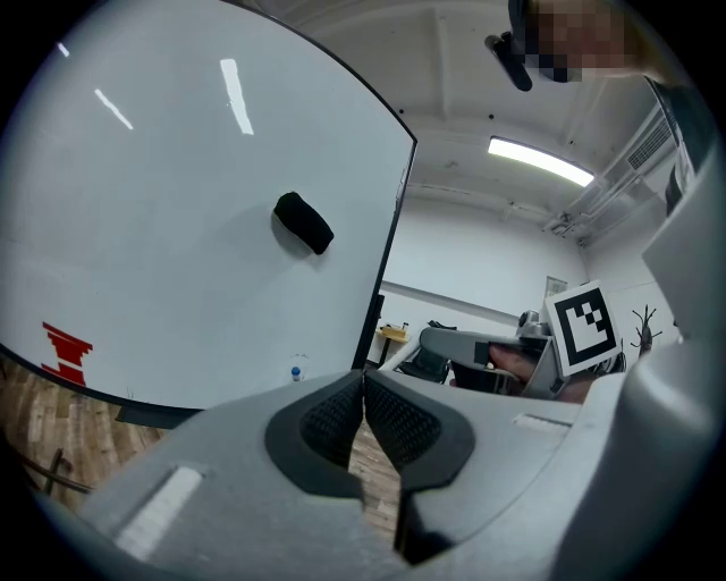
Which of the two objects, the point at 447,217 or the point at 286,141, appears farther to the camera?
the point at 447,217

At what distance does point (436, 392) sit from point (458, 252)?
10.822 feet

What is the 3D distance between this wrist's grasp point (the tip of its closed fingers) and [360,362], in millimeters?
401

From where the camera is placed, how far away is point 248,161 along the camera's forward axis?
0.726 ft

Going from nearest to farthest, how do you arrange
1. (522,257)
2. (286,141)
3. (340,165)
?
(286,141) < (340,165) < (522,257)

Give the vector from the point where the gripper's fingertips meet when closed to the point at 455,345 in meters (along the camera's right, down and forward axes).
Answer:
(0.086, 0.005, 0.048)

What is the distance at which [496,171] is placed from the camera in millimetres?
2035

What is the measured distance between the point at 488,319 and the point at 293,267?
3.135 meters

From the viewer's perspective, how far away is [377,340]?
2.894m

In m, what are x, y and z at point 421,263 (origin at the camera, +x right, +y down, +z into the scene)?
(1.068, -0.457, 3.045)

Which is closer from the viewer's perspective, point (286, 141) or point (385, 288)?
point (286, 141)

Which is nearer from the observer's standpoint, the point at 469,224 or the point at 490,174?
the point at 490,174

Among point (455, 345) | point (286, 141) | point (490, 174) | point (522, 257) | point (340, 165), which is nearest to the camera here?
point (455, 345)

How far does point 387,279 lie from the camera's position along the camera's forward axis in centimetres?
323.2

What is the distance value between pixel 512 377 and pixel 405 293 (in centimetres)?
301.0

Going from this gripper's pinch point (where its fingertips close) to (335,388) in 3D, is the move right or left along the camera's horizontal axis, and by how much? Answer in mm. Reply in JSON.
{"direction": "left", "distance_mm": 23}

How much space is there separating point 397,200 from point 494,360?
49.8cm

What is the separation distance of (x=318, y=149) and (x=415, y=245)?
10.140ft

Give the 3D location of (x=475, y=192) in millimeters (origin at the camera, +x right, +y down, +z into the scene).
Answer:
(1945, -1670, 2423)

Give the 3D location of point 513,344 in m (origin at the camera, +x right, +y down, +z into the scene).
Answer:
(0.134, 0.050, 0.121)

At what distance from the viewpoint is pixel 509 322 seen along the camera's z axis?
2.314 m

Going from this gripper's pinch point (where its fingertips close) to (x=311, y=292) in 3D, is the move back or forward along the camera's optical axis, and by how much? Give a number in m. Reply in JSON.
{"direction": "forward", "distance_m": 0.239}

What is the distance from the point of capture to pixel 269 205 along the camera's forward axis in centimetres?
26.3

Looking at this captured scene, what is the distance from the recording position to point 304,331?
351mm

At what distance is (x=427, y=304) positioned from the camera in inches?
113.57

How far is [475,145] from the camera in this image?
173.2 cm

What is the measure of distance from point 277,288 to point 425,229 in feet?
10.921
